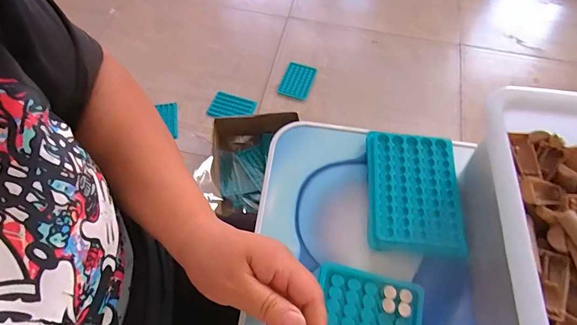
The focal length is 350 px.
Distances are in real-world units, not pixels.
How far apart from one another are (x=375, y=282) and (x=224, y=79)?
882 mm

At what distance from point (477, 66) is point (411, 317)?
117.0 cm

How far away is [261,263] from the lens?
25.9 centimetres

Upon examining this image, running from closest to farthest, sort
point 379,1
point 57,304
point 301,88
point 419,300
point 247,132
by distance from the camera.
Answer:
point 57,304 < point 419,300 < point 247,132 < point 301,88 < point 379,1

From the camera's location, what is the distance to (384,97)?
1.17 metres

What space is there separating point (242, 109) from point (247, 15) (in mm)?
391

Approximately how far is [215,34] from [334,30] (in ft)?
1.33

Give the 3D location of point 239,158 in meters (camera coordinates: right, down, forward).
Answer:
(-0.126, -0.010, 0.912)

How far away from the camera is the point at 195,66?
1.14m

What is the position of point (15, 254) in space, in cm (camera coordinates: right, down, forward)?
(-15.1, 5.1, 19.5)

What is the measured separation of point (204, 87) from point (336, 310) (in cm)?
91.4

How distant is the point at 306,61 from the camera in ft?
3.73

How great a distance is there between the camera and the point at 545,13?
1.36 metres

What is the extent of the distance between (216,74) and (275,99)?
20.6 centimetres

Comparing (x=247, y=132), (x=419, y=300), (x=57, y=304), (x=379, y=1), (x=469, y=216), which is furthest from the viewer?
(x=379, y=1)

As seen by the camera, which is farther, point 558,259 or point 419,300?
point 419,300

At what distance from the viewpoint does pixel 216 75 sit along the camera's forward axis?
3.603 ft

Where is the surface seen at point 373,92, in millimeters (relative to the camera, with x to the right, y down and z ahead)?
(280, -232, 1163)

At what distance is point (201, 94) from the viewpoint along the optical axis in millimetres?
1094

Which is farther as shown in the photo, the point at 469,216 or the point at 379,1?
the point at 379,1

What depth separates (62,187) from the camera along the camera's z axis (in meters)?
0.21

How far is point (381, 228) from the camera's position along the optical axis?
1.119ft

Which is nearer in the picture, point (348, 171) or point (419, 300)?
point (419, 300)
